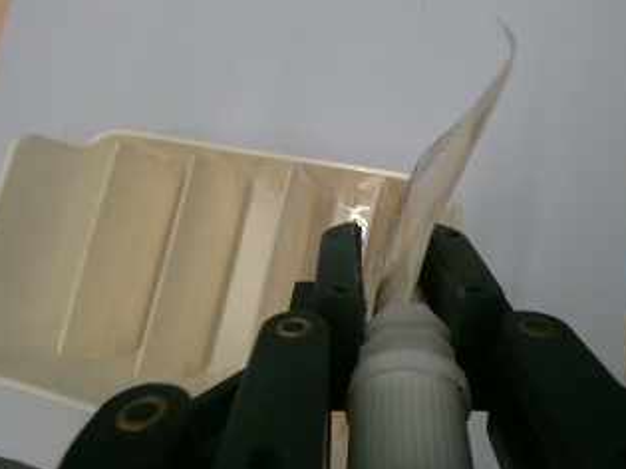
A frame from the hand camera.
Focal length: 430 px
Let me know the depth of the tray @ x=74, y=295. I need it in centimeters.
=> 24.7 cm
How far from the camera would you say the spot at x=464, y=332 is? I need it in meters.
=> 0.079 m
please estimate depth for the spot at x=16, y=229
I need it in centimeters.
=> 24.4 cm
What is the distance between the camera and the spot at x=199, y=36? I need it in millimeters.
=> 328 mm
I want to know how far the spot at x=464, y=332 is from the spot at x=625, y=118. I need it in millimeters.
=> 245 mm
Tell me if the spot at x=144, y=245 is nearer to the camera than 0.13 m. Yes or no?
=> no
